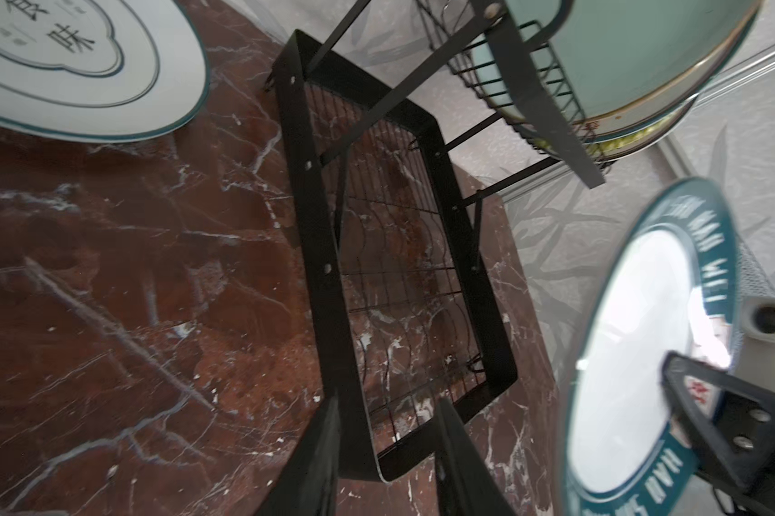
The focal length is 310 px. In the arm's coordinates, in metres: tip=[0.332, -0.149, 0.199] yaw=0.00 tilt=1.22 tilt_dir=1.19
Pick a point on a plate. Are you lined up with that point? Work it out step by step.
Plate: at (81, 62)
Going straight down, the gripper lands at: (191, 440)
Offset right in the image ≈ -0.156 m
Offset up in the image ≈ 0.227 m
Image right, in the arm's axes = (cos(yaw), sin(yaw)) = (cos(0.00), sin(0.00)) = (1.000, 0.000)
Image up, in the arm's axes = (-sin(yaw), cos(yaw)) = (0.000, 1.000)
Move = offset right · image right + offset up · image up = -0.156 · (1.000, 0.000) + 0.227 · (0.000, 1.000) = (-0.156, 0.227) m
Goal = tip + move = (0.332, -0.149) + (-0.156, 0.227) = (0.176, 0.078) m
Distance to move = √((-0.156)² + 0.227²) = 0.275 m
Lined up (within 0.02 m)? 0.275 ≥ 0.02, so no
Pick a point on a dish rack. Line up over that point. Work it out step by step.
Dish rack: at (409, 327)
Going straight down, the gripper lands at: (191, 440)
Offset right in the image ≈ 0.218 m
Offset up in the image ≈ 0.125 m
Image right, in the arm's axes = (cos(yaw), sin(yaw)) = (cos(0.00), sin(0.00)) = (1.000, 0.000)
Image up, in the arm's axes = (-sin(yaw), cos(yaw)) = (0.000, 1.000)
Move = offset right · image right + offset up · image up = 0.218 · (1.000, 0.000) + 0.125 · (0.000, 1.000) = (0.218, 0.125) m
Goal = tip + move = (0.332, -0.149) + (0.218, 0.125) = (0.550, -0.024) m
Distance to move = √(0.218² + 0.125²) = 0.251 m
Lined up before moving (within 0.02 m)? 0.251 ≥ 0.02, so no
